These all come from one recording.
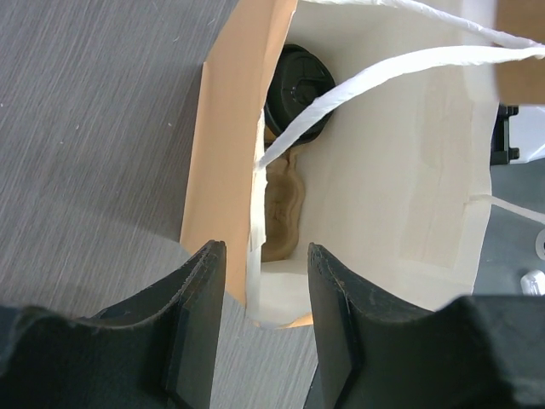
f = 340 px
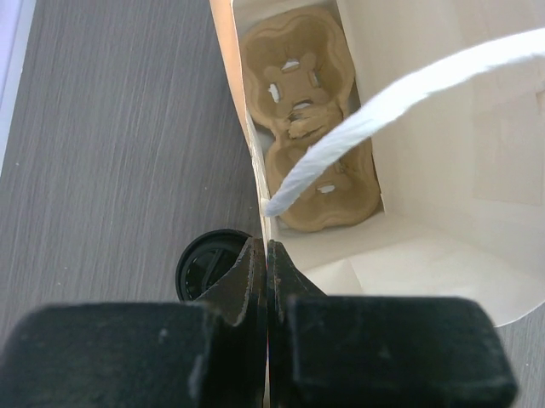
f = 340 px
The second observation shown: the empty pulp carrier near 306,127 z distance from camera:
12.9 inches
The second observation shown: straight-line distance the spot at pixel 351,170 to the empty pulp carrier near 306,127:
2.4 inches
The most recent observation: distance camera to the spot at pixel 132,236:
15.6 inches
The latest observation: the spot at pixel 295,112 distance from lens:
13.2 inches
